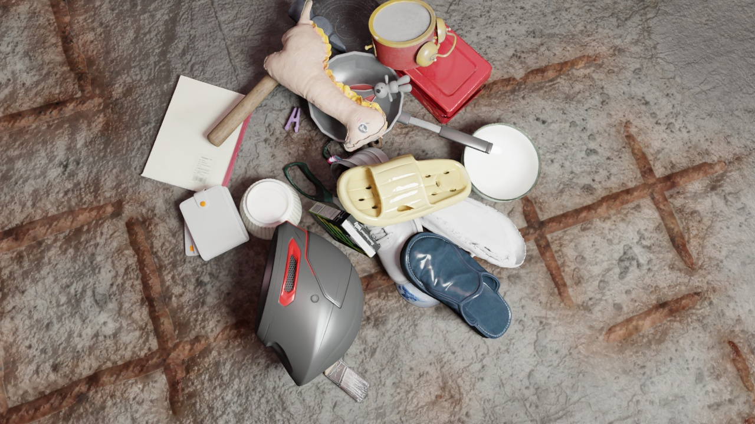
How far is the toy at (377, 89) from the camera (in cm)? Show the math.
Edge pixels: (355, 92), (409, 76)
Physical size across the line of sight ≈ 10.2 cm
Size in the image = √((409 - 355)² + (92 - 76)²) = 56 px
Focal length ≈ 540 px
Distance = focal length · physical size / size in the image = 540 · 10.2 / 56 = 98.4 cm
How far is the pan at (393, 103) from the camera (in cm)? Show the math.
Edge pixels: (316, 126), (485, 140)
Physical size across the line of sight ≈ 31.8 cm
Size in the image = √((485 - 316)² + (140 - 126)²) = 170 px
Distance = focal length · physical size / size in the image = 540 · 31.8 / 170 = 101.0 cm
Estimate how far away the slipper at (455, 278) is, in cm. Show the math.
Edge pixels: (404, 245), (510, 323)
Physical size across the line of sight ≈ 23.0 cm
Size in the image = √((510 - 404)² + (323 - 245)²) = 132 px
Distance = focal length · physical size / size in the image = 540 · 23.0 / 132 = 94.1 cm
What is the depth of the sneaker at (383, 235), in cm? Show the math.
Edge pixels: (340, 159), (407, 282)
Physical size across the line of sight ≈ 24.8 cm
Size in the image = √((407 - 340)² + (282 - 159)²) = 140 px
Distance = focal length · physical size / size in the image = 540 · 24.8 / 140 = 95.7 cm
